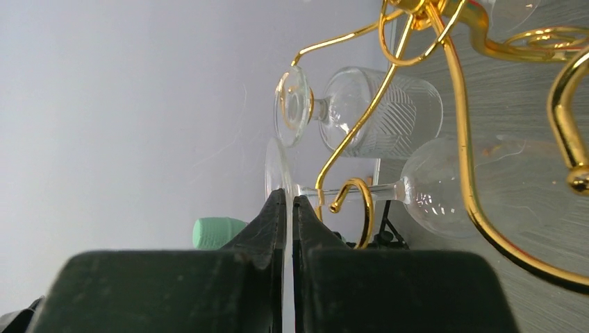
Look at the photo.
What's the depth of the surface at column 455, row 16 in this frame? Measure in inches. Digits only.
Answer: 4.8
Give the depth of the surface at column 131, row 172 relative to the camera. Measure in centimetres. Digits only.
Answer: 57.5
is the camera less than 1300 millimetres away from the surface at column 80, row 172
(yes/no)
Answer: Yes
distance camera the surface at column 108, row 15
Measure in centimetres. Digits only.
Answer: 52.6
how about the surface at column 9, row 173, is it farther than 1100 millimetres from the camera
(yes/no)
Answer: No
